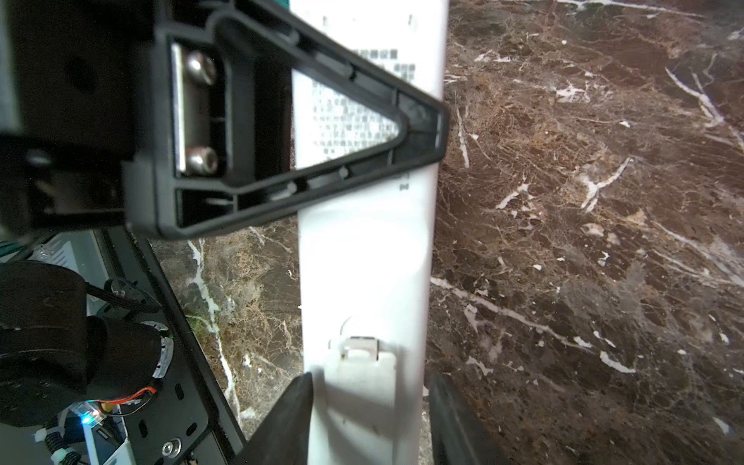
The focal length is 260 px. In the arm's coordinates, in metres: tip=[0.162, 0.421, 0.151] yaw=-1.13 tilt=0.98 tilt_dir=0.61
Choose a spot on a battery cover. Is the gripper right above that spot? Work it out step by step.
Battery cover: at (362, 398)
Spot straight below the gripper: (365, 389)
Error right in the picture ~ -0.001 m
Error up in the picture ~ -0.003 m
Picture right, in the arm's axes = (cos(yaw), sin(yaw)) = (cos(-1.13), sin(-1.13)) = (0.427, -0.904)
Picture up, in the arm's axes = (-sin(yaw), cos(yaw)) = (0.904, 0.427)
Move = error right * picture right + error up * picture up = -0.001 * (0.427, -0.904) + (-0.003) * (0.904, 0.427) = (-0.003, 0.000) m
Goal = tip + move = (0.162, 0.421) + (-0.003, 0.000) = (0.159, 0.421) m
Length of the move = sqrt((-0.003)**2 + 0.000**2) = 0.003 m
Lined up (within 0.02 m)? 0.003 < 0.02, so yes
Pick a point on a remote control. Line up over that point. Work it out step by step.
Remote control: at (366, 261)
Spot straight below the gripper: (365, 389)
Error right in the picture ~ 0.006 m
Error up in the picture ~ 0.036 m
Picture right, in the arm's axes = (cos(yaw), sin(yaw)) = (cos(-1.13), sin(-1.13)) = (0.427, -0.904)
Picture up, in the arm's axes = (-sin(yaw), cos(yaw)) = (0.904, 0.427)
Move = error right * picture right + error up * picture up = 0.006 * (0.427, -0.904) + 0.036 * (0.904, 0.427) = (0.035, 0.010) m
Goal = tip + move = (0.162, 0.421) + (0.035, 0.010) = (0.197, 0.431) m
Length of the move = sqrt(0.035**2 + 0.010**2) = 0.036 m
Lined up before moving (within 0.02 m)? 0.036 >= 0.02, so no
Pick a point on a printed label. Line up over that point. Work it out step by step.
Printed label: at (358, 112)
Spot straight below the gripper: (365, 389)
Error right in the picture ~ 0.011 m, after correcting for the viewing angle (in raw pixels, the point is left of the landing spot)
Error up in the picture ~ 0.070 m
Picture right, in the arm's axes = (cos(yaw), sin(yaw)) = (cos(-1.13), sin(-1.13)) = (0.427, -0.904)
Picture up, in the arm's axes = (-sin(yaw), cos(yaw)) = (0.904, 0.427)
Move = error right * picture right + error up * picture up = 0.011 * (0.427, -0.904) + 0.070 * (0.904, 0.427) = (0.068, 0.020) m
Goal = tip + move = (0.162, 0.421) + (0.068, 0.020) = (0.230, 0.441) m
Length of the move = sqrt(0.068**2 + 0.020**2) = 0.071 m
Lined up before moving (within 0.02 m)? 0.071 >= 0.02, so no
